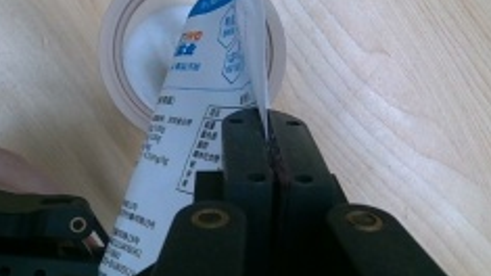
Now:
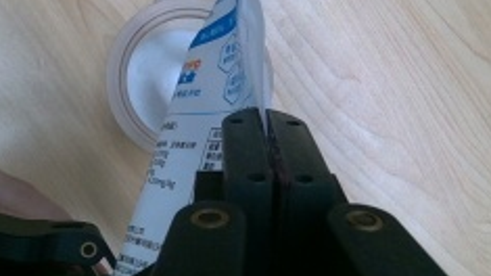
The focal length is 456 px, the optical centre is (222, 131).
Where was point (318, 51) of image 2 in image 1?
[343, 23]
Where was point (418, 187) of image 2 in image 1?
[455, 169]
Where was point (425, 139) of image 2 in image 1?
[462, 117]
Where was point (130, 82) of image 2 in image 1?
[135, 54]
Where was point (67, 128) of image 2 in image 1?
[75, 112]
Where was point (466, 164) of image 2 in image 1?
out of view
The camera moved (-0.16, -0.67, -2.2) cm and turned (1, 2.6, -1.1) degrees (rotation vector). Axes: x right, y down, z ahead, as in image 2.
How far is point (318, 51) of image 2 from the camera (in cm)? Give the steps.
Match in image 1: (343, 23)
Lens distortion: small
Without the rotation = (343, 23) rotated by (-1, -2.6, 1.1) degrees = (323, 35)
Parallax in y = 35 - 51 = -16 px
Pixels from centre = 35 - 131 = -96 px
Depth = (focal length · move down - pixels from centre · move ahead) / parallax = (456 · (-0.67) - (-96) · (-2.2)) / (-16) = (-305.52 - 211.2) / (-16) = -516.72 / (-16) = 32.3 cm
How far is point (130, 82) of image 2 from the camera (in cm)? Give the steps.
Match in image 1: (135, 54)
Lens distortion: small
Without the rotation = (135, 54) rotated by (-1, -2.6, 1.1) degrees = (115, 60)
Parallax in y = 60 - 82 = -22 px
Pixels from centre = 60 - 131 = -71 px
Depth = (focal length · move down - pixels from centre · move ahead) / parallax = (456 · (-0.67) - (-71) · (-2.2)) / (-22) = (-305.52 - 156.2) / (-22) = -461.72 / (-22) = 21.0 cm
